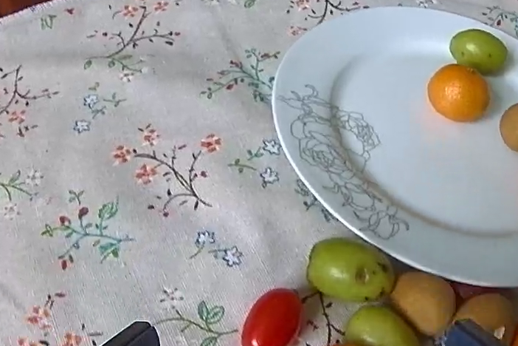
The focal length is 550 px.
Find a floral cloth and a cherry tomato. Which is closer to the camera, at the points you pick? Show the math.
Floral cloth: pixel (63, 174), depth ≈ 25.7 cm
Cherry tomato: pixel (272, 321), depth ≈ 21.1 cm
Compare the depths: 21.1 < 25.7
Closer: cherry tomato
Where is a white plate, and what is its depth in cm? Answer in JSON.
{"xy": [428, 188], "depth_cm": 27.1}
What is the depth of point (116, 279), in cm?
22.9
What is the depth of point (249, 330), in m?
0.211
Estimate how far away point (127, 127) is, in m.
0.280
